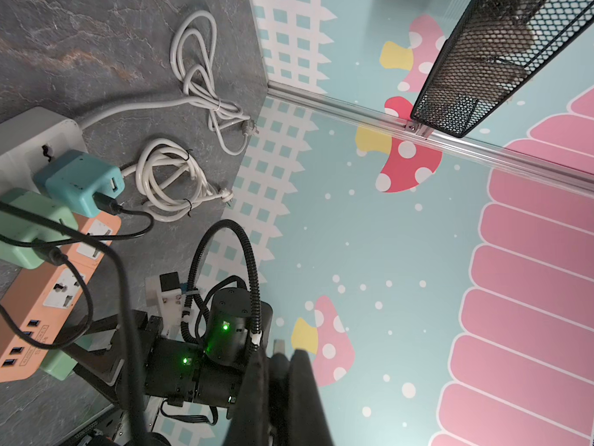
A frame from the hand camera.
approach-axis distance from the jaw tips to the green charger block near column 24, row 231	0.092 m
the green charger block near column 24, row 231 side relative to gripper (left/right)	Left
